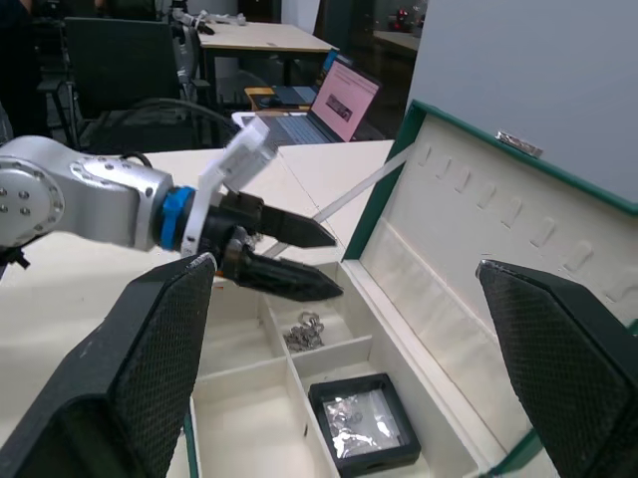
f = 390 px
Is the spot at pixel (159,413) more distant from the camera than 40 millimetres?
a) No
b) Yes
b
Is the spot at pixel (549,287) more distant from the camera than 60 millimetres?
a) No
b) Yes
b
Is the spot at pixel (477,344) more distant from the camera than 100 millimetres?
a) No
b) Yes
b
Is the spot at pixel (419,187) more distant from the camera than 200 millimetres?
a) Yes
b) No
a
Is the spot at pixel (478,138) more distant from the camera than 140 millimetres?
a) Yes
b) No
a
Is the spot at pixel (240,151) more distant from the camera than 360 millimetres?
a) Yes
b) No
b
